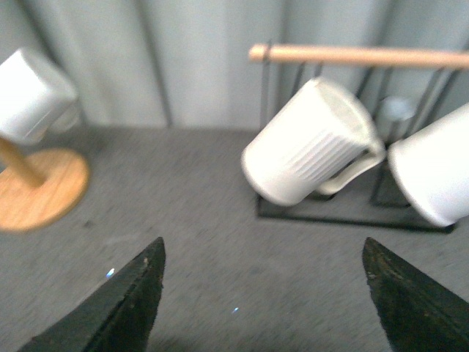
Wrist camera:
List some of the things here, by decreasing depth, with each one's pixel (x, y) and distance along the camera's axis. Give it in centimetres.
1. wooden mug stand: [38, 189]; 38.0 cm
2. white mug: [34, 92]; 27.6 cm
3. white mug: [430, 166]; 24.1 cm
4. white mug: [324, 137]; 22.6 cm

